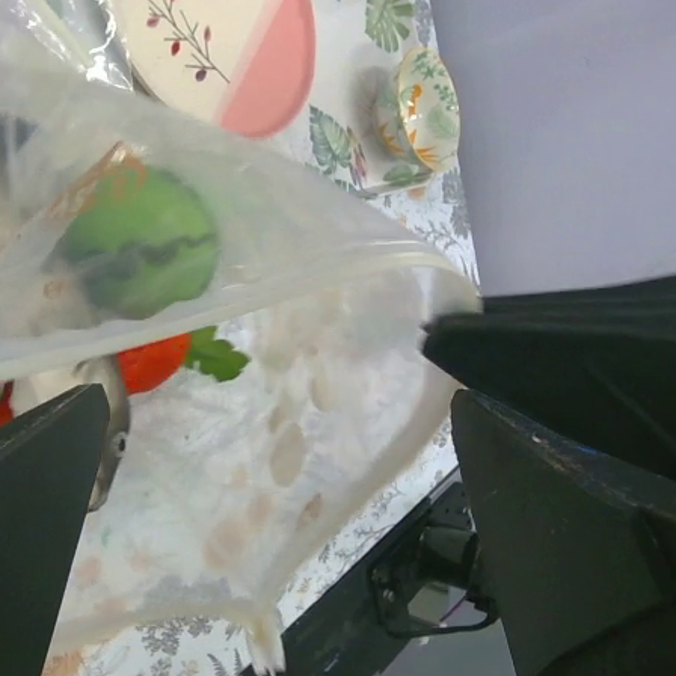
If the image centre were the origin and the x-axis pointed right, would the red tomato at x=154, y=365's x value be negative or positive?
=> negative
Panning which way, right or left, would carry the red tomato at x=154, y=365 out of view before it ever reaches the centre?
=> right
